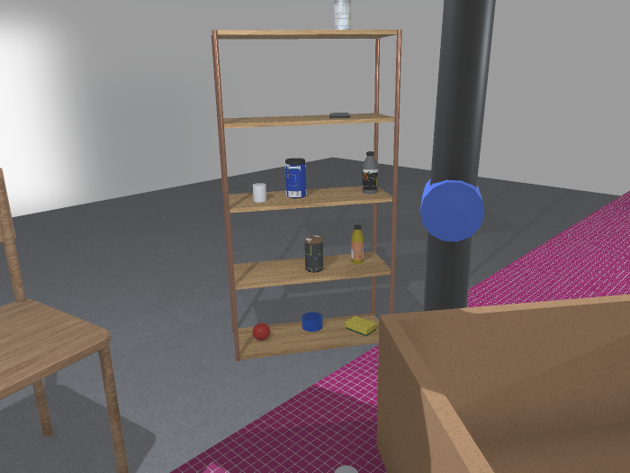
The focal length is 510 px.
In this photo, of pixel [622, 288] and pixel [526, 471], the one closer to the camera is pixel [526, 471].
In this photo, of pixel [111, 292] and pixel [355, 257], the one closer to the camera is pixel [355, 257].
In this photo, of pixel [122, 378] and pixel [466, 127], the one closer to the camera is pixel [466, 127].
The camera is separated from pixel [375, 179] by 202 centimeters.
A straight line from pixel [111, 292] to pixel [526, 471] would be 260 centimeters long.
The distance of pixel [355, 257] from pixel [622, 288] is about 143 centimeters.
